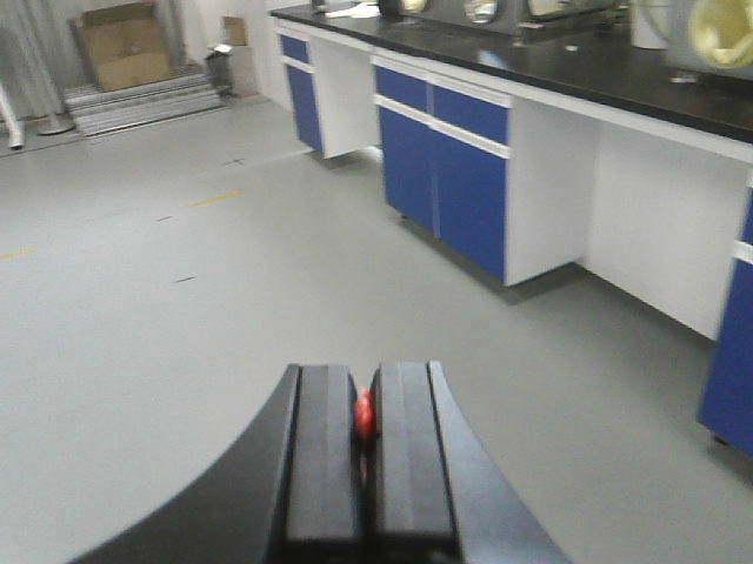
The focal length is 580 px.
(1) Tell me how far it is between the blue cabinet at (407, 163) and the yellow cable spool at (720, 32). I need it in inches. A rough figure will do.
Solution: 45
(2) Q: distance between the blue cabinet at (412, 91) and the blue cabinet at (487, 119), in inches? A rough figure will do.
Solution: 15
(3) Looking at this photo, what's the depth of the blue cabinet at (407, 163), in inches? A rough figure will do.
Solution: 83
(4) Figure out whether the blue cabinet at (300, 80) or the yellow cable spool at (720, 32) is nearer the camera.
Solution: yellow cable spool
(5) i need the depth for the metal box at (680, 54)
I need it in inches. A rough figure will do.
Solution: 46
